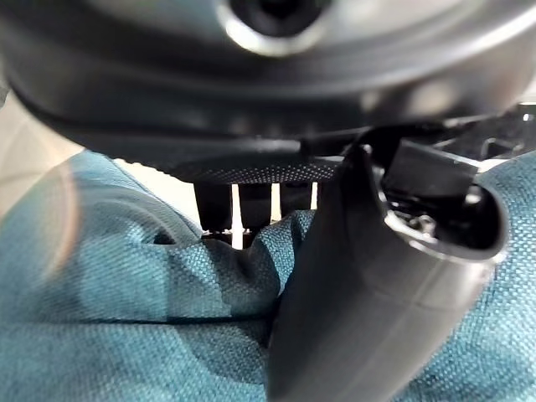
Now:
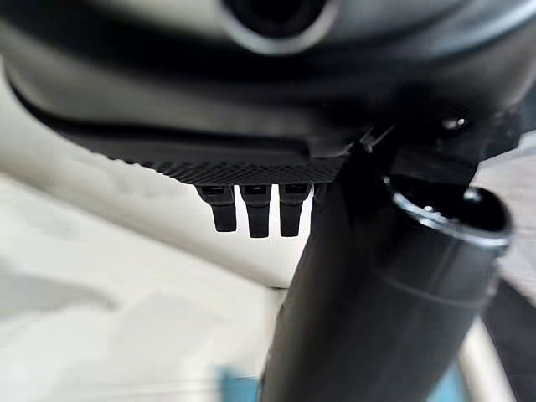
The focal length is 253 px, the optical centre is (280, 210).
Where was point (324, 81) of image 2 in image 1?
on the gripper
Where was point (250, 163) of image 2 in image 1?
on the gripper
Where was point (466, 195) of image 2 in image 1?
on the gripper
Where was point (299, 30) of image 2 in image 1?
on the gripper
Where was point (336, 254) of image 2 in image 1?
on the gripper
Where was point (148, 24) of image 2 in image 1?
on the gripper
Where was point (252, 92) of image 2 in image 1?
on the gripper
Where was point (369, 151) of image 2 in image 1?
on the gripper
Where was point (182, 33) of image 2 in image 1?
on the gripper
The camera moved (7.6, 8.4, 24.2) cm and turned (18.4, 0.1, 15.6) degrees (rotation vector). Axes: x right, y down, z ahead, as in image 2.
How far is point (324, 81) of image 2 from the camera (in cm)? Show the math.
Match in image 1: it moves with the camera, so can't triangulate
Depth ≈ 4.5 cm
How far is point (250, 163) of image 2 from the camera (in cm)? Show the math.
Match in image 1: it moves with the camera, so can't triangulate
Depth ≈ 7.2 cm
